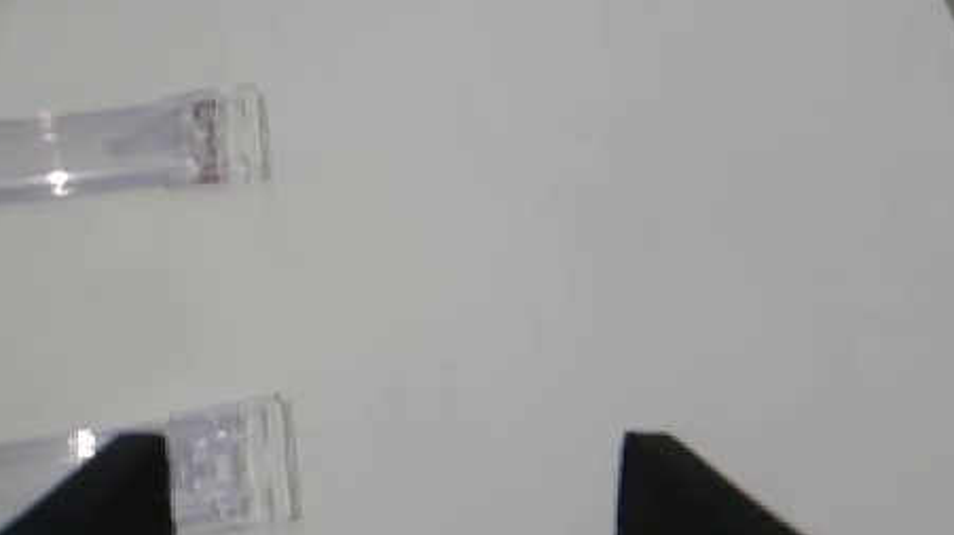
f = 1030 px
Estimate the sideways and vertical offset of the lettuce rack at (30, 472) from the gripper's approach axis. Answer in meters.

0.111 m left, 0.103 m down.

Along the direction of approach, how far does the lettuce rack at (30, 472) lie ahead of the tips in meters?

0.173 m.

